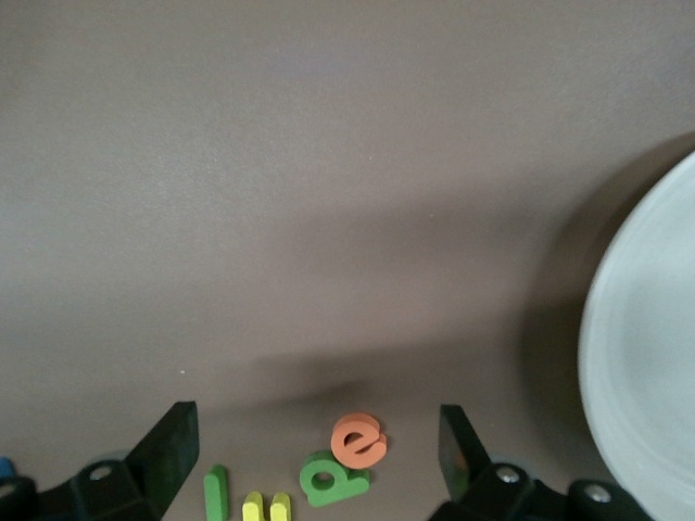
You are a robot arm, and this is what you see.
Estimate, in the real 3D scene, the distance from the spot at pixel (x=77, y=332) to the spot at pixel (x=168, y=321).
(A) 0.222 meters (B) 0.023 meters (C) 0.049 meters (D) 0.104 meters
(C)
In this picture, how far from the camera is the spot at pixel (x=77, y=332)?
(A) 0.306 meters (B) 0.210 meters (C) 0.143 meters
(B)
Work out how far the spot at pixel (x=10, y=140) is from the camera's viewpoint.
(A) 0.093 meters (B) 0.196 meters
(B)
